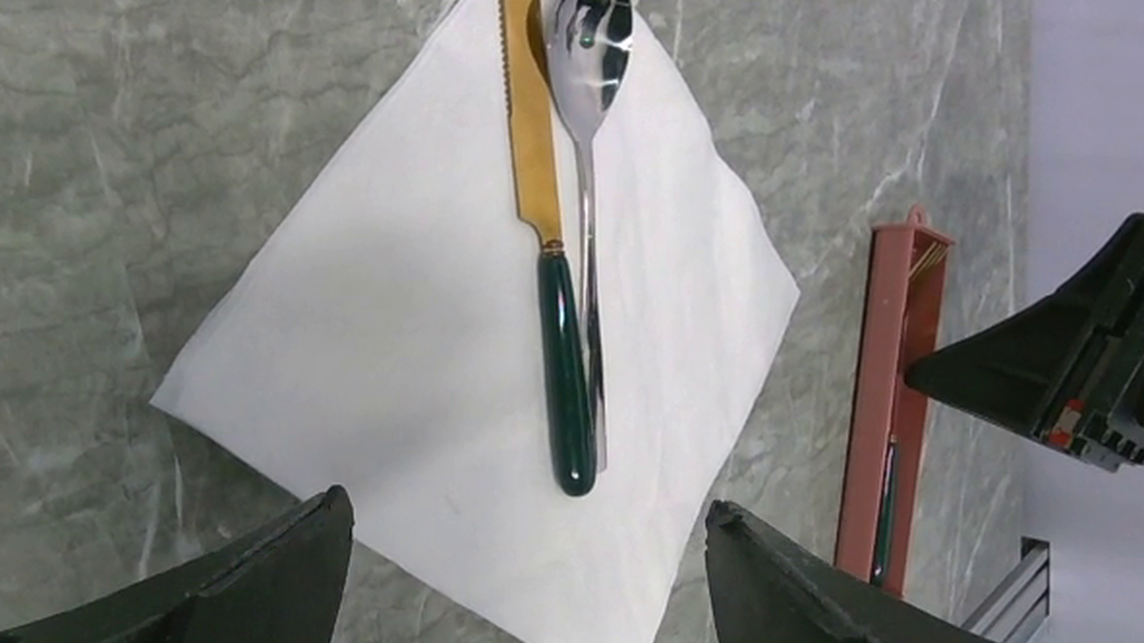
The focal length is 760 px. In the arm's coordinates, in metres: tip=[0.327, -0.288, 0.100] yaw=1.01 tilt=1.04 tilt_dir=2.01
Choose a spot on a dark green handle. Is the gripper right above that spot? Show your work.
Dark green handle: pixel (572, 448)
Going straight down, the gripper lands at: (330, 469)
Error right in the image ≈ 0.083 m
Error up in the image ≈ 0.001 m
Image right, in the arm's axes = (cos(yaw), sin(yaw)) = (cos(1.01), sin(1.01)) = (0.532, 0.847)
Image up, in the arm's axes = (-sin(yaw), cos(yaw)) = (-0.847, 0.532)
Move = error right × image right + error up × image up = 0.083 × (0.532, 0.847) + 0.001 × (-0.847, 0.532) = (0.043, 0.071) m
New position = tip + move = (0.327, -0.288) + (0.043, 0.071) = (0.370, -0.217) m
Distance to move = √(0.043² + 0.071²) = 0.083 m
Lined up (within 0.02 m)? 0.083 ≥ 0.02, so no
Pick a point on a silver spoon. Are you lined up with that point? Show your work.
Silver spoon: pixel (590, 24)
Going straight down, the gripper lands at: (330, 469)
Error right in the image ≈ 0.077 m
Error up in the image ≈ 0.137 m
Image right, in the arm's axes = (cos(yaw), sin(yaw)) = (cos(1.01), sin(1.01)) = (0.532, 0.847)
Image up, in the arm's axes = (-sin(yaw), cos(yaw)) = (-0.847, 0.532)
Move = error right × image right + error up × image up = 0.077 × (0.532, 0.847) + 0.137 × (-0.847, 0.532) = (-0.075, 0.138) m
New position = tip + move = (0.327, -0.288) + (-0.075, 0.138) = (0.252, -0.150) m
Distance to move = √((-0.075)² + 0.138²) = 0.157 m
Lined up (within 0.02 m)? 0.157 ≥ 0.02, so no
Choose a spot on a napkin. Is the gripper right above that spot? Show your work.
Napkin: pixel (368, 360)
Going straight down, the gripper lands at: (330, 469)
Error right in the image ≈ 0.011 m
Error up in the image ≈ 0.031 m
Image right, in the arm's axes = (cos(yaw), sin(yaw)) = (cos(1.01), sin(1.01)) = (0.532, 0.847)
Image up, in the arm's axes = (-sin(yaw), cos(yaw)) = (-0.847, 0.532)
Move = error right × image right + error up × image up = 0.011 × (0.532, 0.847) + 0.031 × (-0.847, 0.532) = (-0.020, 0.026) m
New position = tip + move = (0.327, -0.288) + (-0.020, 0.026) = (0.307, -0.262) m
Distance to move = √((-0.020)² + 0.026²) = 0.033 m
Lined up (within 0.02 m)? 0.033 ≥ 0.02, so no
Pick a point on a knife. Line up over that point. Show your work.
Knife: pixel (540, 207)
Going straight down, the gripper lands at: (330, 469)
Error right in the image ≈ 0.069 m
Error up in the image ≈ 0.081 m
Image right, in the arm's axes = (cos(yaw), sin(yaw)) = (cos(1.01), sin(1.01)) = (0.532, 0.847)
Image up, in the arm's axes = (-sin(yaw), cos(yaw)) = (-0.847, 0.532)
Move = error right × image right + error up × image up = 0.069 × (0.532, 0.847) + 0.081 × (-0.847, 0.532) = (-0.032, 0.102) m
New position = tip + move = (0.327, -0.288) + (-0.032, 0.102) = (0.295, -0.186) m
Distance to move = √((-0.032)² + 0.102²) = 0.107 m
Lined up already (within 0.02 m)? 0.107 ≥ 0.02, so no
